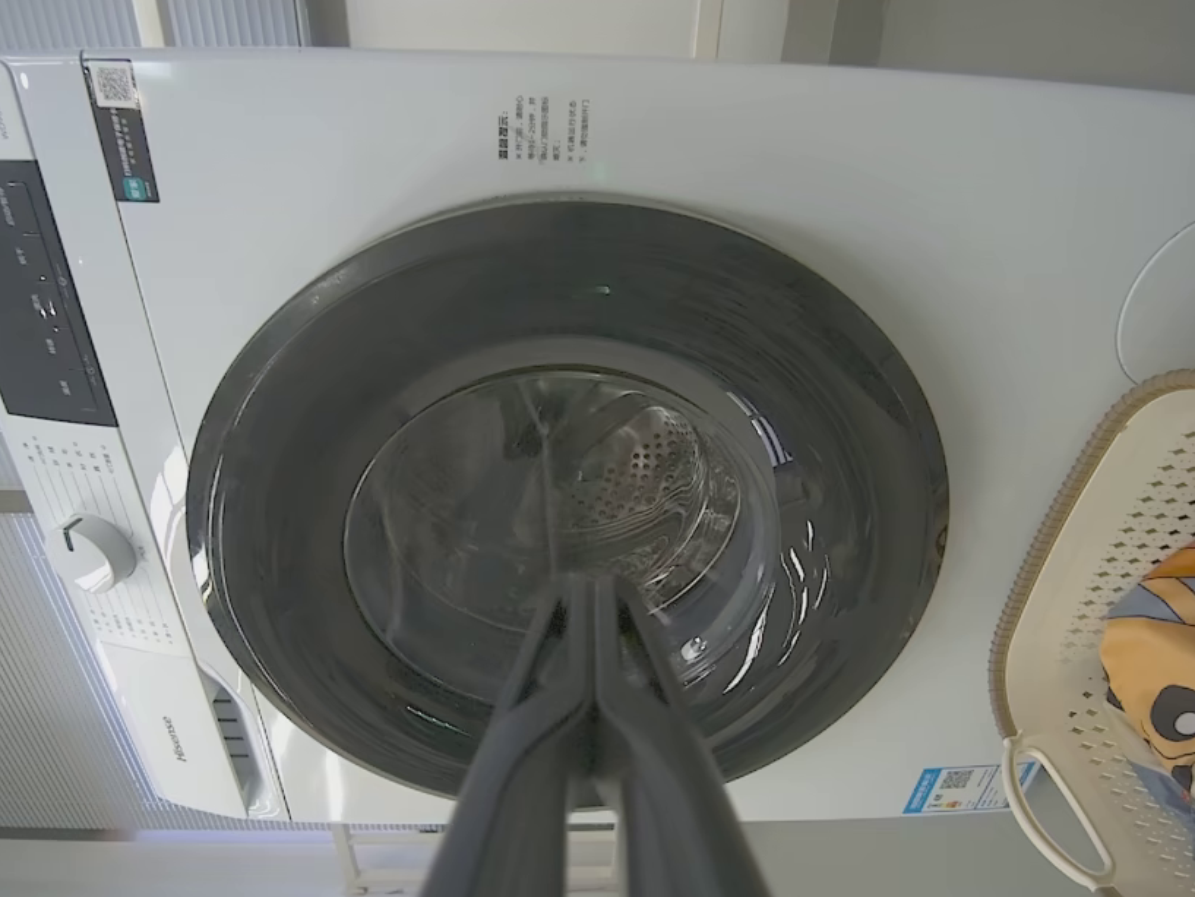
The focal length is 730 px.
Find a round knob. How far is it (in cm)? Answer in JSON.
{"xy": [87, 548], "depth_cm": 46.0}
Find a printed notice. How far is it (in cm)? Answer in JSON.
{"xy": [543, 123], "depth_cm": 35.4}
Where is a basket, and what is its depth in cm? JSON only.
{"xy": [1140, 496], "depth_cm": 44.2}
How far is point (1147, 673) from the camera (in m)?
0.45
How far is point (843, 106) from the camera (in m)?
0.35
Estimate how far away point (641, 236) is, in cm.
34.0
